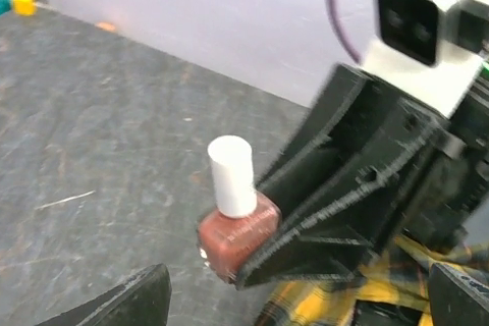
the small polish bottle forward offset from fingertips along the approach axis - 4 cm
lateral correction for the white cap - left
camera depth of the white cap - 16 cm
